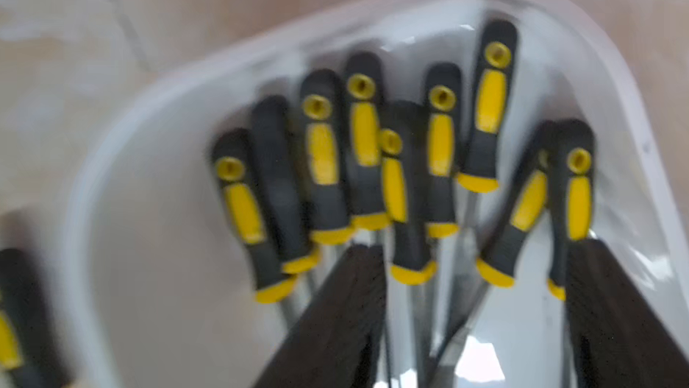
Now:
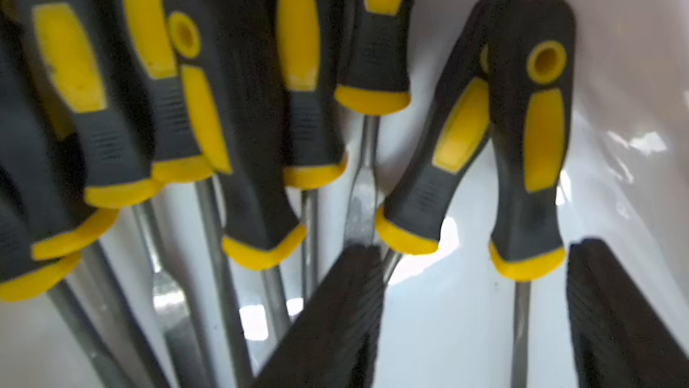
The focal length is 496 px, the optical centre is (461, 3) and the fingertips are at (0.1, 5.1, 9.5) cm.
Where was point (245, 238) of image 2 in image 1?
[404, 263]
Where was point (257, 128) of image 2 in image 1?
[420, 197]
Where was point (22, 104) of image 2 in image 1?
[291, 179]
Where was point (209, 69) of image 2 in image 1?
[403, 159]
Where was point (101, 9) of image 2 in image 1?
[340, 127]
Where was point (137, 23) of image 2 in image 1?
[357, 135]
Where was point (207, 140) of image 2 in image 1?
[392, 201]
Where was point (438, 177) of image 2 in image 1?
[514, 233]
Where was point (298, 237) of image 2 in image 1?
[432, 267]
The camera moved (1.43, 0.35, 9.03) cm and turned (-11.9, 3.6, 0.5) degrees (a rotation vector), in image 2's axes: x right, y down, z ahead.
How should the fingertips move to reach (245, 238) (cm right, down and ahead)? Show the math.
Match in image 1: (404, 263)
Lens distortion: small
Without the rotation = (404, 263) rotated by (11.9, -3.6, -0.5) degrees = (380, 145)
Disparity in x = 380 - 245 = 135 px
Pixels from centre = 380 - 461 = -81 px
Depth = (focal length × move right - pixels from centre × move ahead) / disparity = (496 × 1.43 - (-81) × 9.03) / 135 = (709.28 - (-731.43)) / 135 = 1440.71 / 135 = 10.7 cm
Right of the camera ≈ -4.7 cm
Down from the camera ≈ 4.7 cm
From the fingertips = (right, down, depth) - fingertips = (-4.7, 4.7, 10.7) - (0.1, 5.1, 9.5) = (-4.8, -0.4, 1.2) cm
Between the fingers? maybe
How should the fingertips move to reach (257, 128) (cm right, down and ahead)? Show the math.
Match in image 1: (420, 197)
Lens distortion: small
Without the rotation = (420, 197) rotated by (11.9, -3.6, -0.5) degrees = (393, 87)
Disparity in x = 393 - 257 = 136 px
Pixels from centre = 393 - 461 = -68 px
Depth = (focal length × move right - pixels from centre × move ahead) / disparity = (496 × 1.43 - (-68) × 9.03) / 136 = (709.28 - (-614.04)) / 136 = 1323.32 / 136 = 9.7 cm
Right of the camera = (x - centre x) × depth / focal length = (257 - 461) × 9.7 / 496 = -4.0 cm
Down from the camera = (y - centre y) × depth / focal length = (128 - 3) × 9.7 / 496 = 2.4 cm
From the fingertips = (right, down, depth) - fingertips = (-4.0, 2.4, 9.7) - (0.1, 5.1, 9.5) = (-4.1, -2.7, 0.2) cm
Between the fingers? no
